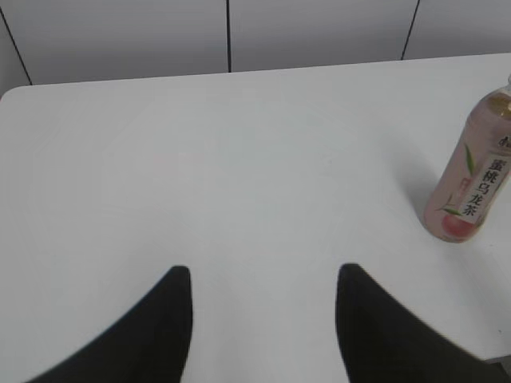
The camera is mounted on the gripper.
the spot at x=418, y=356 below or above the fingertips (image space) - Below.
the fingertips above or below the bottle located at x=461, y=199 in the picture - Below.
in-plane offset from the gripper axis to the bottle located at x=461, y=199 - Right by 214 mm and down by 96 mm.
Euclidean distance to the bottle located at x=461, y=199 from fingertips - 371 mm.
